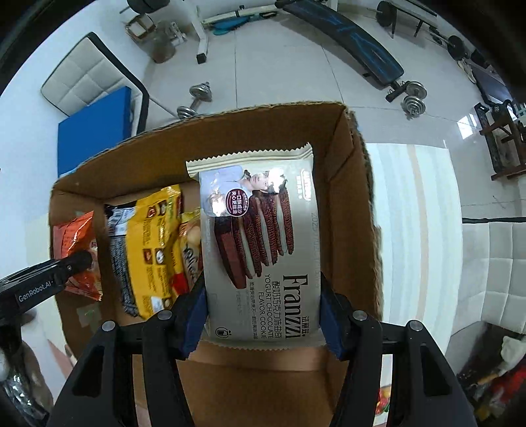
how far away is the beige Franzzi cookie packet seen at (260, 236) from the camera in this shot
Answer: Around 93 mm.
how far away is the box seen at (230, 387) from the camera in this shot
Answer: Around 165 mm.
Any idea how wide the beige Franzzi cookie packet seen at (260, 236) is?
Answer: 56 mm, roughly.
